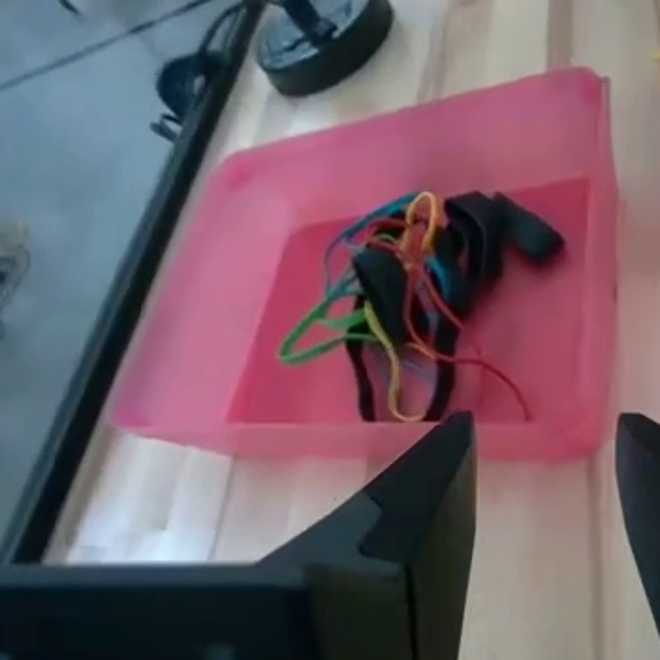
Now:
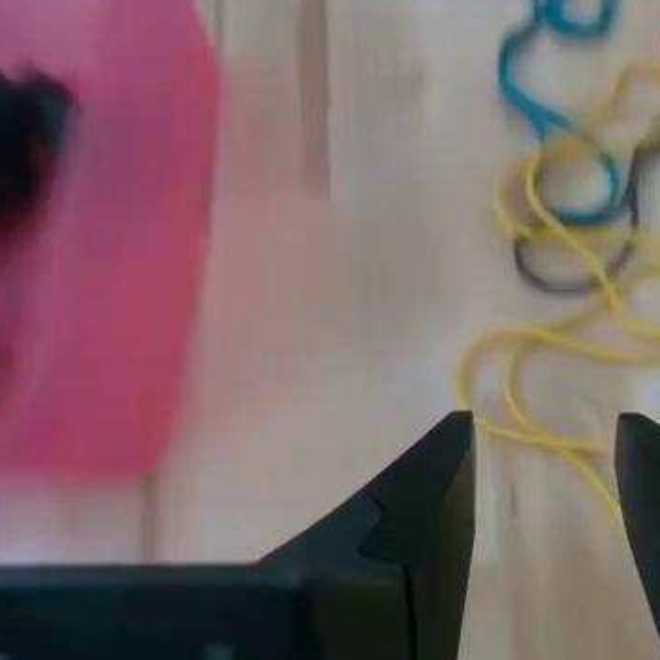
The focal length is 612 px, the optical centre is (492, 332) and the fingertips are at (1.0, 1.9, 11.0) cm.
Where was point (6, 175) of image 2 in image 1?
[492, 260]
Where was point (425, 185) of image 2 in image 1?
out of view
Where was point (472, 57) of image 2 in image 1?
out of view
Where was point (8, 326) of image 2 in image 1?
[501, 351]
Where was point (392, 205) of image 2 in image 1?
out of view
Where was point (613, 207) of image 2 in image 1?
out of view
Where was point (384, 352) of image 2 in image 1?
out of view
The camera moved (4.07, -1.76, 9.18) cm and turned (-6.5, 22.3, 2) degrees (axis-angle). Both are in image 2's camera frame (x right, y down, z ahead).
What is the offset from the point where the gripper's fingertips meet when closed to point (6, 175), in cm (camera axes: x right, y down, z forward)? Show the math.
In image 1: (492, 260)
Lens distortion: small
Corrected for the turn = (492, 260) rotated by (6.5, -22.3, -2) degrees = (234, 183)
Disparity in x = 234 - 6 = 228 px
Pixels from centre = 234 - 492 = -258 px
Depth = (focal length * move right - pixels from centre * move ahead) / disparity = (612 * 4.07 - (-258) * 9.18) / 228 = (2490.84 - (-2368.44)) / 228 = 4859.28 / 228 = 21.3 cm
Right of the camera ~ -17.2 cm
Down from the camera ~ -5.5 cm
Offset = (right, down, depth) - fingertips = (-17.2, -5.5, 21.3) - (1.0, 1.9, 11.0) = (-18.2, -7.4, 10.3) cm
Between the fingers? no
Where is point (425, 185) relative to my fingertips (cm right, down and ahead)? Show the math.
In image 1: out of view, so can't triangulate
Depth by eye ~ 21.2 cm
Right of the camera = (x - centre x) * depth / focal length = (425 - 492) * 21.2 / 612 = -2.3 cm
Down from the camera = (y - centre y) * depth / focal length = (185 - 332) * 21.2 / 612 = -5.1 cm
Offset = (right, down, depth) - fingertips = (-2.3, -5.1, 21.2) - (1.0, 1.9, 11.0) = (-3.3, -7.0, 10.2) cm
Between the fingers? no
